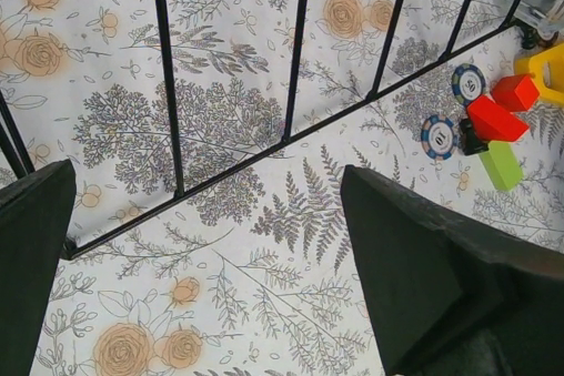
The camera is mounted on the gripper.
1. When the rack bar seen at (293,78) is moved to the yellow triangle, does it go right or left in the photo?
Right
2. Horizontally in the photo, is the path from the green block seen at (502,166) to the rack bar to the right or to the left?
Left
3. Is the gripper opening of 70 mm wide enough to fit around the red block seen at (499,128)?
Yes
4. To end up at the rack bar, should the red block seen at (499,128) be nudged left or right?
Left
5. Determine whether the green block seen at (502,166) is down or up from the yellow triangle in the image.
Down
